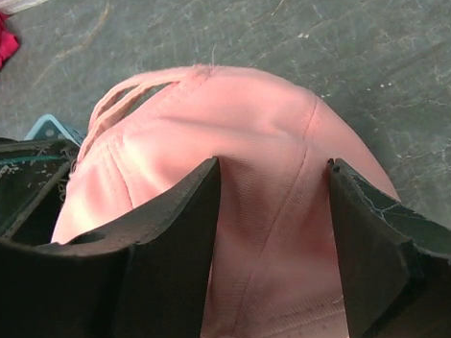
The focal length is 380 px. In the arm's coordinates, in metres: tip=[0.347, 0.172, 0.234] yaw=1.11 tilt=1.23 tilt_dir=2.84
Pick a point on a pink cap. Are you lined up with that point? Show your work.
Pink cap: pixel (274, 305)
Where the gripper would land if it went straight down: (273, 171)
Error right in the image ≈ -0.006 m
Error up in the image ≈ -0.051 m
Image right, in the arm's axes = (cos(yaw), sin(yaw)) = (cos(1.11), sin(1.11)) = (0.445, 0.896)
Image up, in the arm's axes = (-sin(yaw), cos(yaw)) = (-0.896, 0.445)
Move = error right × image right + error up × image up = -0.006 × (0.445, 0.896) + (-0.051) × (-0.896, 0.445) = (0.043, -0.028) m
Goal = tip + move = (0.347, 0.172) + (0.043, -0.028) = (0.390, 0.144) m
Distance to move = √(0.043² + (-0.028)²) = 0.051 m
Lined up (within 0.02 m)? 0.051 ≥ 0.02, so no
